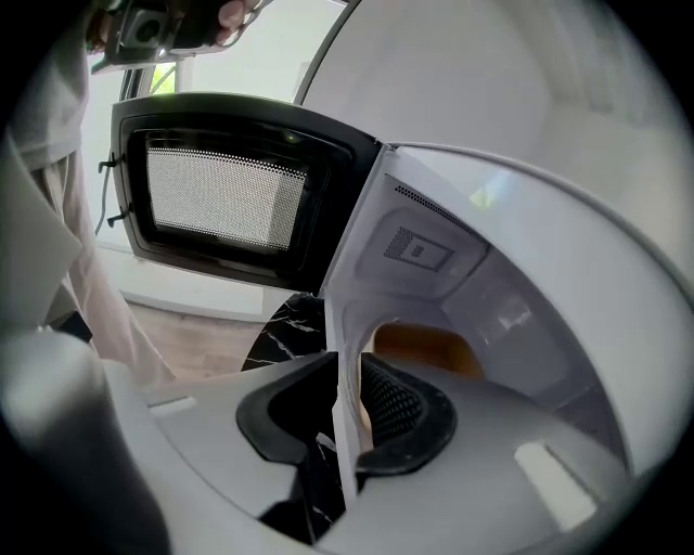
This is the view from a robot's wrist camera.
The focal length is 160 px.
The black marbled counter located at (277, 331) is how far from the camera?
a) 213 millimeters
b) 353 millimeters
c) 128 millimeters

a)

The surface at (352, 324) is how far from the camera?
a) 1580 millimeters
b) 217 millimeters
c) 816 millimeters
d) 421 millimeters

b)

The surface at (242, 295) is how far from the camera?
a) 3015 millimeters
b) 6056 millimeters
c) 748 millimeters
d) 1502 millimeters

c)

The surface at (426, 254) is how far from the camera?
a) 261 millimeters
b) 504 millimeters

a)

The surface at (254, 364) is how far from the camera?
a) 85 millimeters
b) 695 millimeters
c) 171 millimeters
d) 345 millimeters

c)

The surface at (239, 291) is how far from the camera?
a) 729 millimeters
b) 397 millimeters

a)

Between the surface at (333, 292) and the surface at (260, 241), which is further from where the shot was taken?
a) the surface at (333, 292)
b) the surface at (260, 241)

a)

